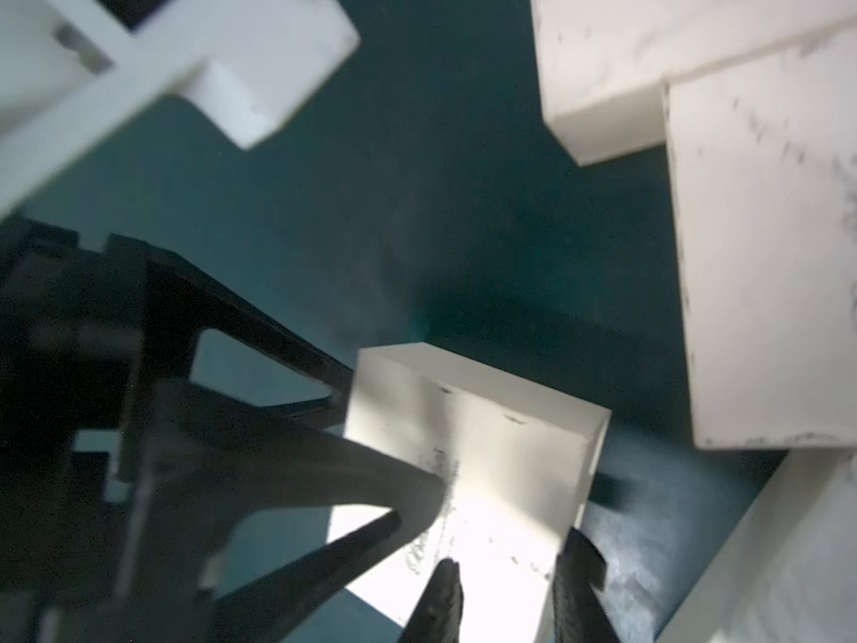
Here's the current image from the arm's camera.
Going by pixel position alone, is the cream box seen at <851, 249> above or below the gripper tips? above
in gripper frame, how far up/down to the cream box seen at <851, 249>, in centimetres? up 6.8
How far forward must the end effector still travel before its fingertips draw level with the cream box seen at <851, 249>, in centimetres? 2.5
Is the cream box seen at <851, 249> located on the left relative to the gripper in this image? no
